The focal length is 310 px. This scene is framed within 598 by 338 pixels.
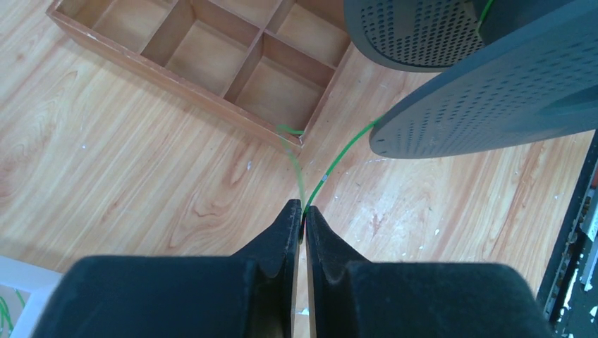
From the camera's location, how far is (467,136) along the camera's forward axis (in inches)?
5.96

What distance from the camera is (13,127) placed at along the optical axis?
0.294 meters

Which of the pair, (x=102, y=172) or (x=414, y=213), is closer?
(x=102, y=172)

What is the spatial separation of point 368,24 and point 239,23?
0.200 meters

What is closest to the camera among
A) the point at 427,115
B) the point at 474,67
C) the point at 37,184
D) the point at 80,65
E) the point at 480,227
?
the point at 474,67

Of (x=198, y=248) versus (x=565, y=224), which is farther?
(x=565, y=224)

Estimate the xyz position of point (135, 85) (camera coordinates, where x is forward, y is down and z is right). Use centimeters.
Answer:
(31.7, -9.1, -17.8)

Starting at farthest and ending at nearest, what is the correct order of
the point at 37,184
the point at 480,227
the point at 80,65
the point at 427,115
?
the point at 480,227, the point at 80,65, the point at 37,184, the point at 427,115

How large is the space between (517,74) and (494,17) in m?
0.061

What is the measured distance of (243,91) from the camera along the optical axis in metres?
0.329

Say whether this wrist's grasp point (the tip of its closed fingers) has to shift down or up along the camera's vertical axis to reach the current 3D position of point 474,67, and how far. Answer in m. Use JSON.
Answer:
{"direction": "up", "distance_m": 0.047}

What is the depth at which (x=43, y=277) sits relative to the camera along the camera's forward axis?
25.8 cm

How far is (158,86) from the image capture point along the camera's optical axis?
1.039ft

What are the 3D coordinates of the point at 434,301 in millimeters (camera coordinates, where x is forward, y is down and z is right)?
(32, 14, 14)

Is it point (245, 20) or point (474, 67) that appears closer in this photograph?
point (474, 67)

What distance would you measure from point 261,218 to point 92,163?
17.6cm

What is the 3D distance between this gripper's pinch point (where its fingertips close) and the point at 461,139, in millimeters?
89

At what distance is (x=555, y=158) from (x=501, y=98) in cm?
36.5

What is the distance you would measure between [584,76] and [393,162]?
253 mm

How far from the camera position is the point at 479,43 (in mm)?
165

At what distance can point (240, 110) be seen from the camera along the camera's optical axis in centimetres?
27.9

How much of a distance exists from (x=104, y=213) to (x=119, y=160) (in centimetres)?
5.3

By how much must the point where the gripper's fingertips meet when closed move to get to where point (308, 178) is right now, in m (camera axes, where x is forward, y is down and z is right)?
(0.178, -0.012, 0.005)

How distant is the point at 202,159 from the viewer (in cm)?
31.4

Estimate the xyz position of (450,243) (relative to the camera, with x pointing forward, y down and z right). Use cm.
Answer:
(33.7, 8.0, 16.3)

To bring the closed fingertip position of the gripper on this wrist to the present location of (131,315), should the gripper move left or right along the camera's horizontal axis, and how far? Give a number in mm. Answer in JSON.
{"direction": "left", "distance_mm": 17}

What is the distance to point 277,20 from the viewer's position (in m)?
0.325
